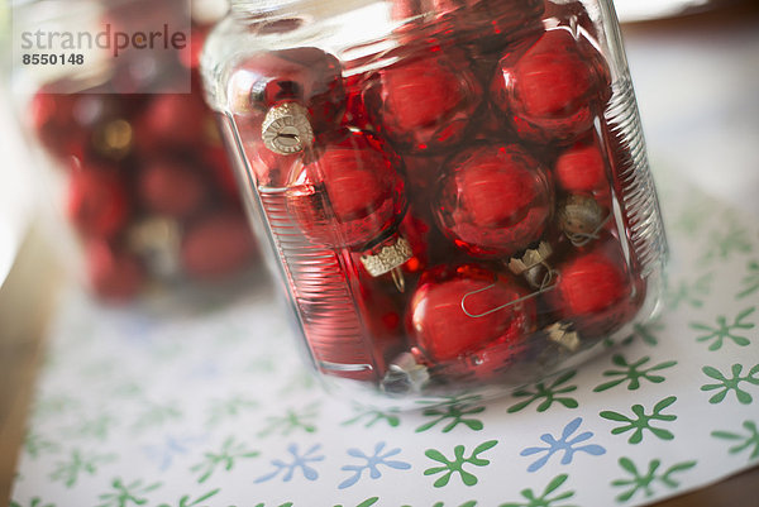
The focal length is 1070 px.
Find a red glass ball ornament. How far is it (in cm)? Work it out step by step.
Pixel: (552, 87)
Edge pixels: (501, 110), (605, 62)
Span in the image = √((605 − 501)² + (110 − 62)²) = 115 px
Actual span ≈ 2.8 cm
Distance from the camera = focal length × actual span ÷ span in the image = 1070 × 2.8 ÷ 115 = 26.1 cm
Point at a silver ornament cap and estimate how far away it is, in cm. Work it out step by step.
Pixel: (581, 219)
Edge pixels: (580, 195), (582, 244)
Span in the image = √((582 − 580)² + (244 − 195)²) = 49 px
Actual span ≈ 1.3 cm
Distance from the camera = focal length × actual span ÷ span in the image = 1070 × 1.3 ÷ 49 = 28.4 cm
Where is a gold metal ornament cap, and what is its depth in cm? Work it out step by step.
Pixel: (287, 129)
Edge pixels: (271, 149), (302, 106)
Span in the image = √((302 − 271)² + (149 − 106)²) = 53 px
Actual span ≈ 1.3 cm
Distance from the camera = focal length × actual span ÷ span in the image = 1070 × 1.3 ÷ 53 = 26.2 cm
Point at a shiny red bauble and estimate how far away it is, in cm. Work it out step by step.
Pixel: (467, 312)
Edge pixels: (407, 316), (534, 306)
Span in the image = √((534 − 407)² + (316 − 306)²) = 127 px
Actual span ≈ 3.2 cm
Distance from the camera = focal length × actual span ÷ span in the image = 1070 × 3.2 ÷ 127 = 27.0 cm
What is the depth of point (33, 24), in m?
0.363
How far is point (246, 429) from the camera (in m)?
0.316
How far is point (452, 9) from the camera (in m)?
0.264
